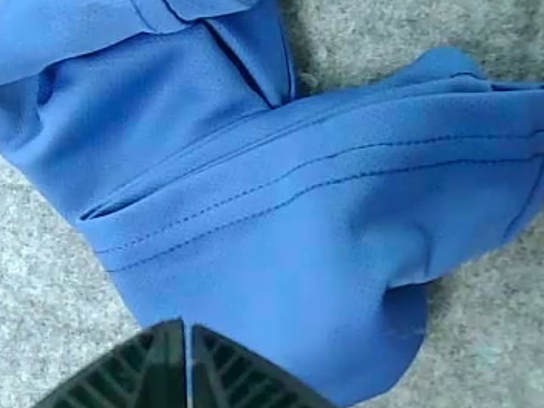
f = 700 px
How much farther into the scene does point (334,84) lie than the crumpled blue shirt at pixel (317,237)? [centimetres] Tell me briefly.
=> 4.7 centimeters more distance.
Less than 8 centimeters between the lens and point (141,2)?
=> no
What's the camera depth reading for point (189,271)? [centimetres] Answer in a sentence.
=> That's 20.5 centimeters.
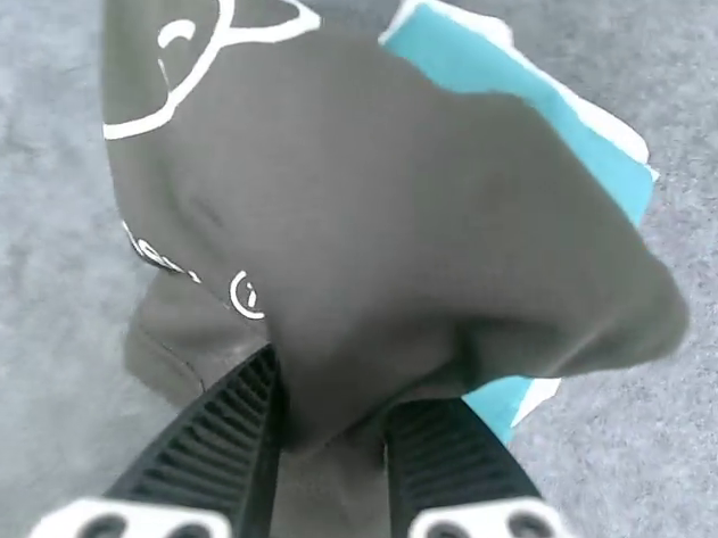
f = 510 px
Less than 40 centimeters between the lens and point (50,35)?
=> yes
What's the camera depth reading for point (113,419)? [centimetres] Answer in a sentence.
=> That's 25.1 centimeters.
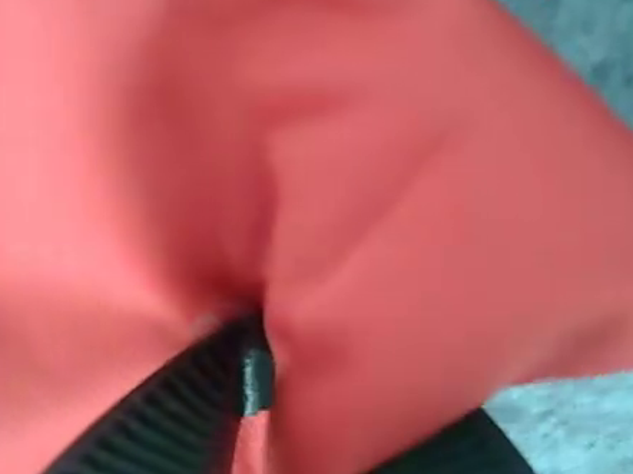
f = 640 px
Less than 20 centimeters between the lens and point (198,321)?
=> yes
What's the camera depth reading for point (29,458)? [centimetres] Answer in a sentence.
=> That's 14.9 centimeters.
